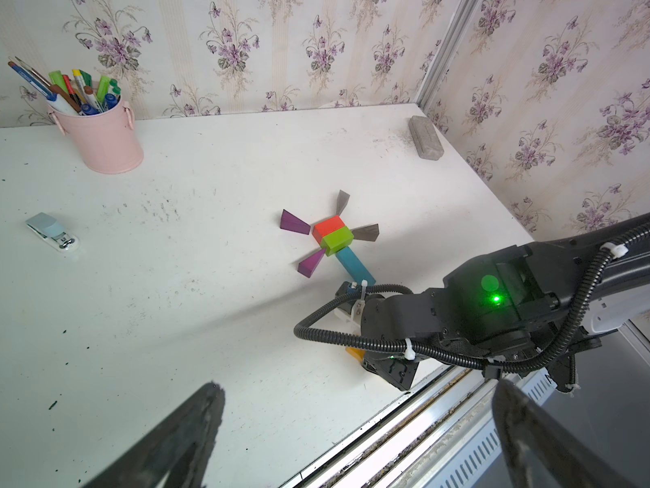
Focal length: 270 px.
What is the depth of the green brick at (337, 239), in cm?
54.8
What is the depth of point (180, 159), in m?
0.57
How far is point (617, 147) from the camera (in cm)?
64.3
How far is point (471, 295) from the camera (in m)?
0.27
